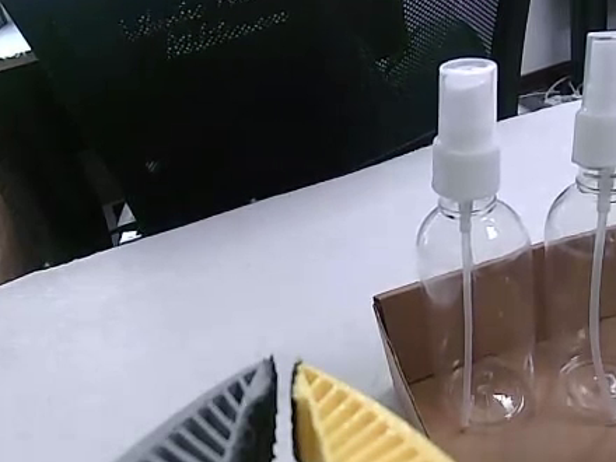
Query: Distance between the spot at x=154, y=80 and the spot at x=146, y=300 please
I need it in inches. Use a full sentence.
Result: The 3D distance between the spot at x=154, y=80 and the spot at x=146, y=300 comes to 8.6 inches.
Query: Would the spot at x=500, y=241 be more than 10 inches from the camera in this shot? True or false?
Result: false
Query: How far does the camera sit from the spot at x=59, y=433 in inches? Use a full sentence.
Result: The spot at x=59, y=433 has a depth from the camera of 13.3 inches.
Query: Which one's nearer, the spot at x=95, y=4 or the spot at x=584, y=455? Use a full sentence.
Result: From the camera's viewpoint, the closer of the spot at x=95, y=4 and the spot at x=584, y=455 is the spot at x=584, y=455.
Query: I'm wondering how far the spot at x=156, y=30 is from the spot at x=584, y=455. I need it in inches. Use a full sentence.
Result: The distance separating the spot at x=584, y=455 and the spot at x=156, y=30 is roughly 17.1 inches.
